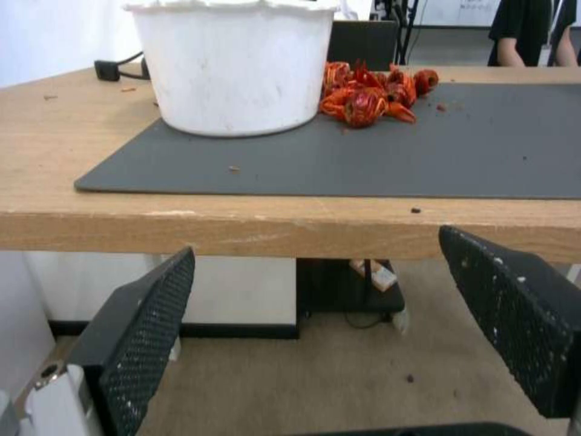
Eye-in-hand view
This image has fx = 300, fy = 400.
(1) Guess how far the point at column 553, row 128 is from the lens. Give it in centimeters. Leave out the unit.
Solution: 32.3
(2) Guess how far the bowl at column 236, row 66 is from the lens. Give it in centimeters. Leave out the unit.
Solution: 25.1
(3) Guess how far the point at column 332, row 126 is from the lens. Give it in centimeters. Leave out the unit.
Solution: 31.6
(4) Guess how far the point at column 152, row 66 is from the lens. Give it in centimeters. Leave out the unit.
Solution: 27.8
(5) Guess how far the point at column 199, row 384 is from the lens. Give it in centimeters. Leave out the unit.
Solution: 98.7
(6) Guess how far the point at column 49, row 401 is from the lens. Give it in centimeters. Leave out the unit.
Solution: 6.1
